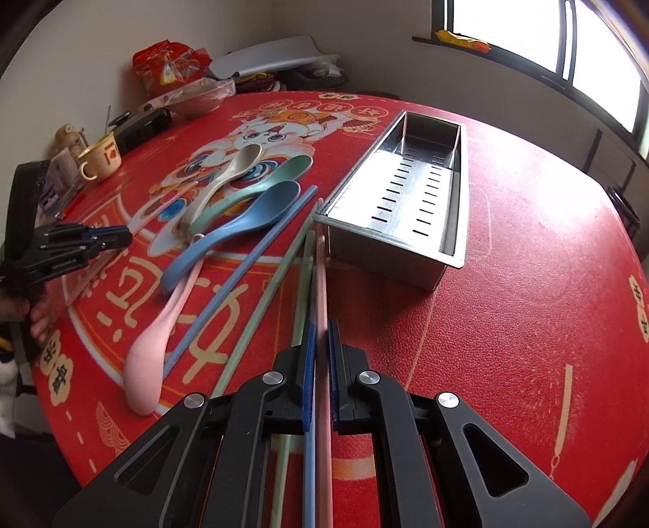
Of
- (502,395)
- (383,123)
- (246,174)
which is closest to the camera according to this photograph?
(502,395)

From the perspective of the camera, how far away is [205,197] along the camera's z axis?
223 millimetres

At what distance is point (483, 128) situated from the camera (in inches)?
14.89

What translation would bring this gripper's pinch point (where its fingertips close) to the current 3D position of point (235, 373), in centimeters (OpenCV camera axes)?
(-5.3, 2.6, 0.9)

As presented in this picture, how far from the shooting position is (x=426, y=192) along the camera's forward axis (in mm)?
234

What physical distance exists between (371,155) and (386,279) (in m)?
0.117

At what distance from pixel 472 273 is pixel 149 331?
241mm

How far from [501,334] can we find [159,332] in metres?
0.235

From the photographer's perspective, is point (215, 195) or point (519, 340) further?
point (215, 195)

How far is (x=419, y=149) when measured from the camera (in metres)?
0.296

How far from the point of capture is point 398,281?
17.0cm

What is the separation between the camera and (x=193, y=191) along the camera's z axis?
26.9 centimetres

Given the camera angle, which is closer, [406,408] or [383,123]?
[406,408]

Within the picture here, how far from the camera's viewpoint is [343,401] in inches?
2.65

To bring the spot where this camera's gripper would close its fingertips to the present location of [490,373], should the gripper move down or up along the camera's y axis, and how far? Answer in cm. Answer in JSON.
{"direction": "down", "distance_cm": 2.9}

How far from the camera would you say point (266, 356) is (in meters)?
0.145

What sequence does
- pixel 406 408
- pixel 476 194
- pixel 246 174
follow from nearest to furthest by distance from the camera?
pixel 406 408 < pixel 476 194 < pixel 246 174

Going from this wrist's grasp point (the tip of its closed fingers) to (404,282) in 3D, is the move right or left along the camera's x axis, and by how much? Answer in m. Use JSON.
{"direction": "right", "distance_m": 0.058}

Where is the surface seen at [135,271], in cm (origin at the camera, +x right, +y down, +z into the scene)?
(-17.9, 0.1, 19.6)

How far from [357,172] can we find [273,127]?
0.270 m

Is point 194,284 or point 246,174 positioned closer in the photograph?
point 194,284

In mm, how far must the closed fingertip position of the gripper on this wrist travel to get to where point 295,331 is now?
29

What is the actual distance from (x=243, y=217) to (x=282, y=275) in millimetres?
69

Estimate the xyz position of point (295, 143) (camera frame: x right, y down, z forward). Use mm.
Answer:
(-35, -177, 320)

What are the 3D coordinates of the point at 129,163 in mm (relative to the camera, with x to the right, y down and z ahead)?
(-416, -232, 392)

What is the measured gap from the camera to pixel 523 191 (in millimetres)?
238

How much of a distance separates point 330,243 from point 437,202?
0.423 feet
